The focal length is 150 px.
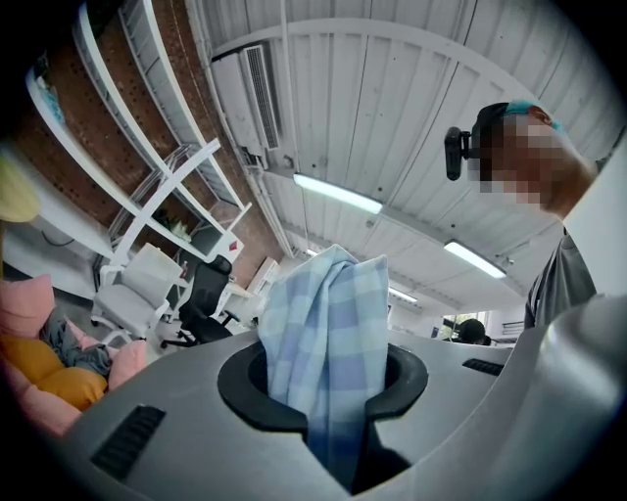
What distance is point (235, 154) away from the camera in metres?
2.066

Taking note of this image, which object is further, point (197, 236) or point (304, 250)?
point (304, 250)

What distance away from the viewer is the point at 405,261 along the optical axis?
3.114 metres

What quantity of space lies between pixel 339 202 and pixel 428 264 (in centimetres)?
233.1

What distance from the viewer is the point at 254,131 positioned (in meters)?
1.583

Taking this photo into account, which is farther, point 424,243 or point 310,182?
point 424,243

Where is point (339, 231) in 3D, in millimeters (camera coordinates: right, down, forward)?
(534, -442, 3423)

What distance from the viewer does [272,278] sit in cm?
520.6

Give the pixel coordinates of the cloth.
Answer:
[328,317]

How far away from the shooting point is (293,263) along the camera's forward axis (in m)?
5.977

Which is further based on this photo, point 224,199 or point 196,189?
point 224,199

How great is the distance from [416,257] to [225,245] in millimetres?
3565

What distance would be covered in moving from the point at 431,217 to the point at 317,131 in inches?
77.90

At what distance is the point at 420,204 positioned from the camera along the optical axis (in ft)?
5.844

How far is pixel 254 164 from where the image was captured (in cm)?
217.0

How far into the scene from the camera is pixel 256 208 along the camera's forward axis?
10.851 feet

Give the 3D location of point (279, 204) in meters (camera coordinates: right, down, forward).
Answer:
(-0.945, -1.164, 3.654)

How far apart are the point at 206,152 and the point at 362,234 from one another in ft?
9.663
